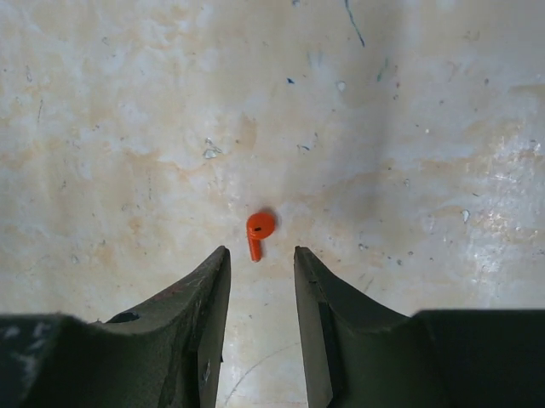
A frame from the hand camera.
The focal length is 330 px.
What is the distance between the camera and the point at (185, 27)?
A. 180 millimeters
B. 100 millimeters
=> A
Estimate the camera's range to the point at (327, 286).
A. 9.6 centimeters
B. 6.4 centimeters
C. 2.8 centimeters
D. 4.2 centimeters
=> A
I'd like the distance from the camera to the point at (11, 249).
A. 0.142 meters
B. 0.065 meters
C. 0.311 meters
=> C
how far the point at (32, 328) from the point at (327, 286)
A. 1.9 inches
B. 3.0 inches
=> B
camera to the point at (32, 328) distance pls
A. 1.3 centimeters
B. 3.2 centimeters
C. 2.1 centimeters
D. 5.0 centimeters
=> B
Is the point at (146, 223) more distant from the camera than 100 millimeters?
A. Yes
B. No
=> A
